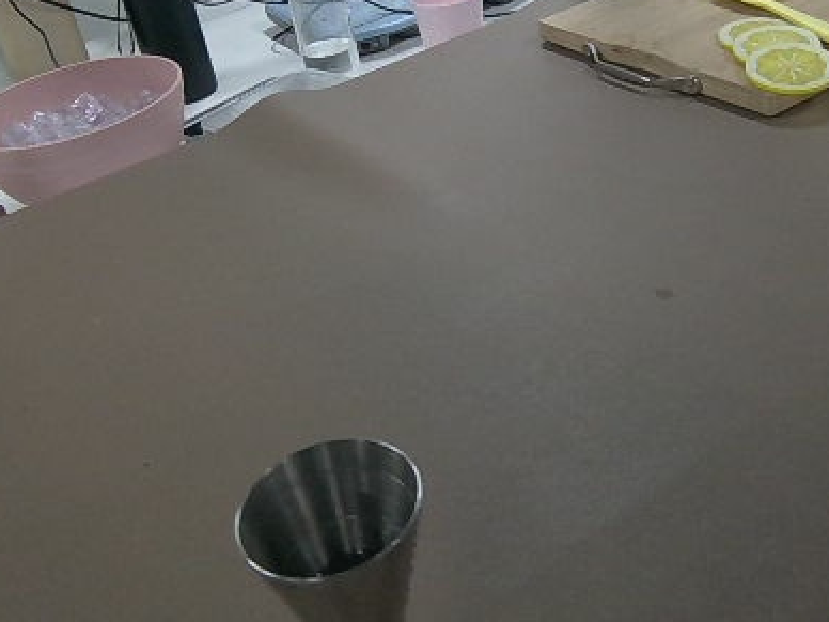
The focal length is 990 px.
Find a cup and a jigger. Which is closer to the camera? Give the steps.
Cup: pixel (447, 7), depth ≈ 100.4 cm
Jigger: pixel (330, 518), depth ≈ 27.1 cm
Depths: 27.1 < 100.4
Answer: jigger
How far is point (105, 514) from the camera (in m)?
0.422
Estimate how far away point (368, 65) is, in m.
1.120
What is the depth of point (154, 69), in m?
0.951
